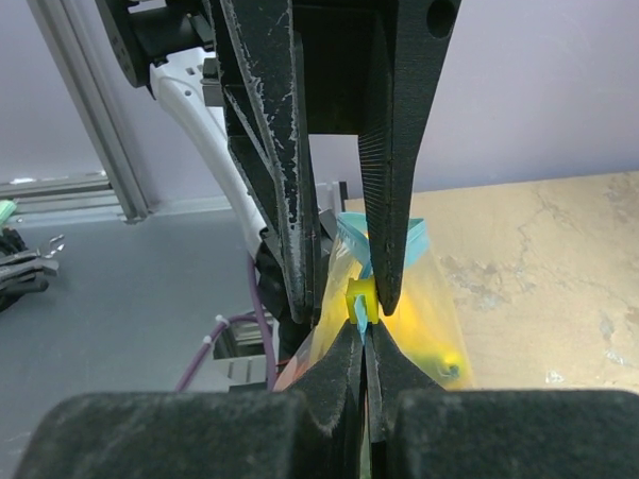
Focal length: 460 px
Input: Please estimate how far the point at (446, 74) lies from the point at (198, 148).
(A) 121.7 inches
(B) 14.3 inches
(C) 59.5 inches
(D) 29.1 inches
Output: B
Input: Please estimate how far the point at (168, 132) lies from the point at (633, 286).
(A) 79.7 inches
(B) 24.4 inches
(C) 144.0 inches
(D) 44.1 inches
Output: B
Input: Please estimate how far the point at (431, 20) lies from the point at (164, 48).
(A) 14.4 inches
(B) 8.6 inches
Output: A
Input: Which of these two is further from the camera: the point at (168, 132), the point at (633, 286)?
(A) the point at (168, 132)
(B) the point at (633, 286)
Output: A
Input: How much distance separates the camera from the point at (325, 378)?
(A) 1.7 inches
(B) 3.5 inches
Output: B
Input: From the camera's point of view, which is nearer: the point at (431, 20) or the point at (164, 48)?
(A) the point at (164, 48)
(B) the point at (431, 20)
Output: B
